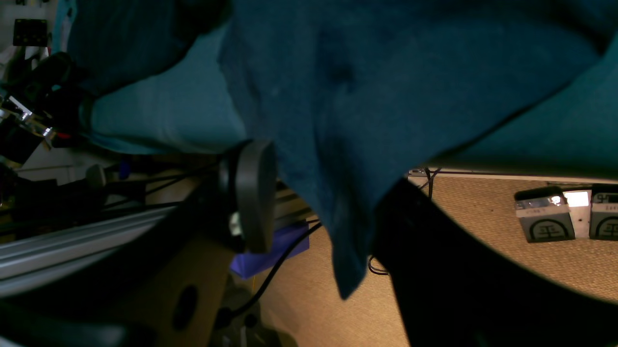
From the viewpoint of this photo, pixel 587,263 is 628 mm away.
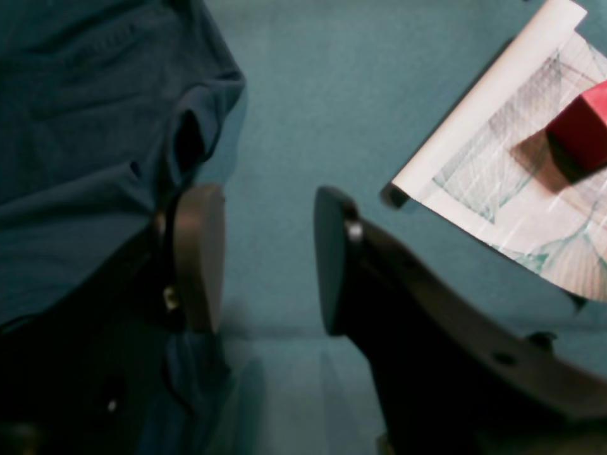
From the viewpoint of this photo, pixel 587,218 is 187 mm away.
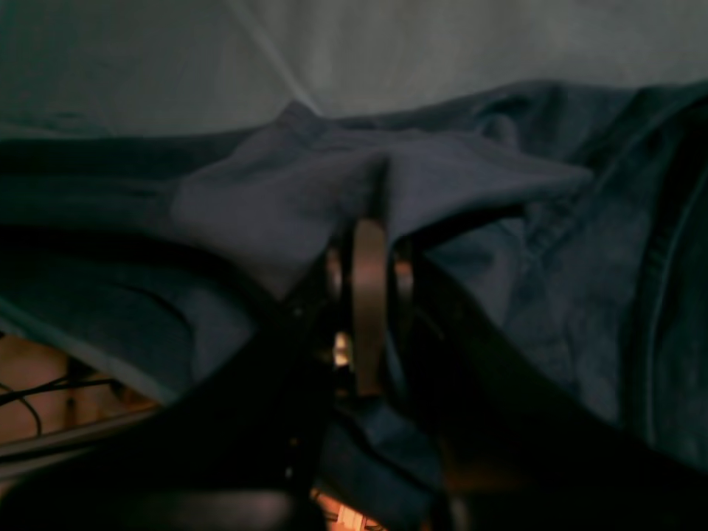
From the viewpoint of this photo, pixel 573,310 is 137 mm away.
